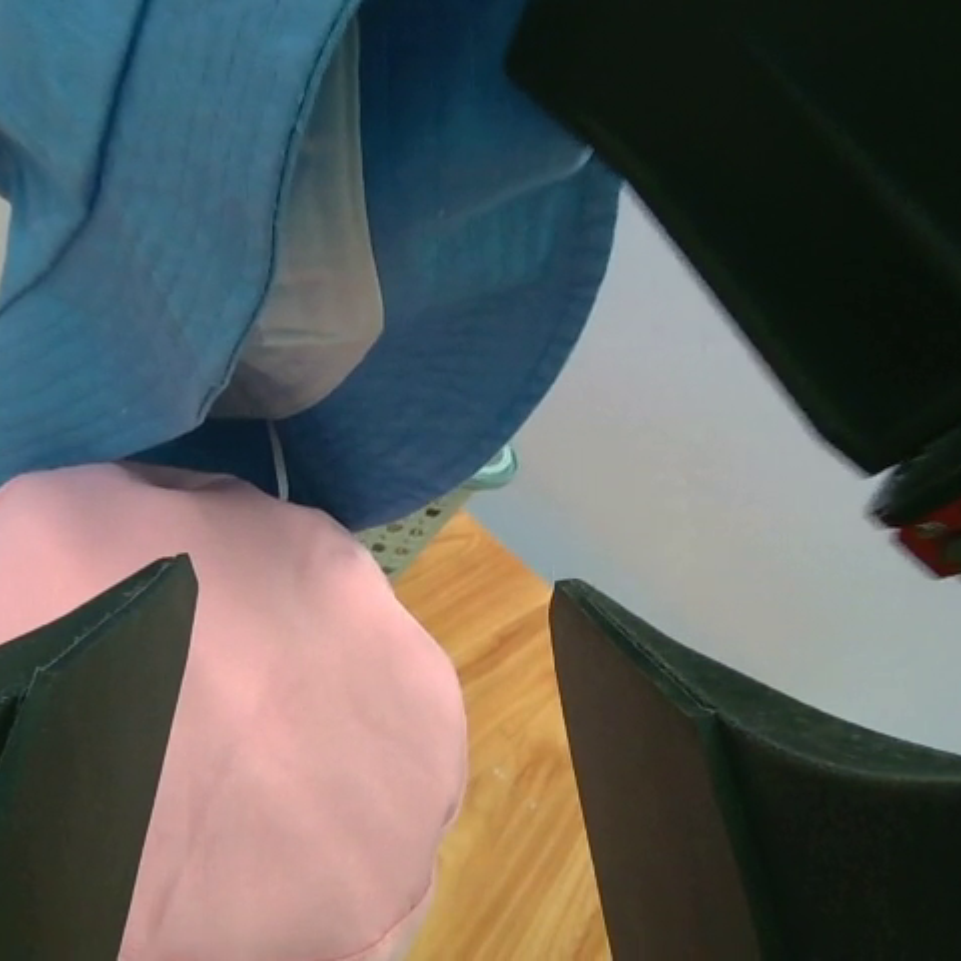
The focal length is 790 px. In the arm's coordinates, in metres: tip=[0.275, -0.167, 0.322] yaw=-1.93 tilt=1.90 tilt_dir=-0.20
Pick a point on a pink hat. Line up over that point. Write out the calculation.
Pink hat: at (263, 699)
Going straight down, the gripper lands at: (370, 584)
Error right in the image ≈ -0.001 m
Error up in the image ≈ 0.023 m (measured in the arm's xy plane; from this camera angle, the point appears below the landing spot)
Image right, in the arm's axes = (cos(yaw), sin(yaw)) = (cos(-1.93), sin(-1.93)) = (-0.352, -0.936)
Image up, in the arm's axes = (-sin(yaw), cos(yaw)) = (0.936, -0.352)
Move = error right × image right + error up × image up = -0.001 × (-0.352, -0.936) + 0.023 × (0.936, -0.352) = (0.022, -0.007) m
Target = tip + move = (0.275, -0.167) + (0.022, -0.007) = (0.297, -0.174) m
Length of the move = √(0.022² + (-0.007)²) = 0.023 m
Lined up to begin with (within 0.02 m)? 0.023 ≥ 0.02, so no
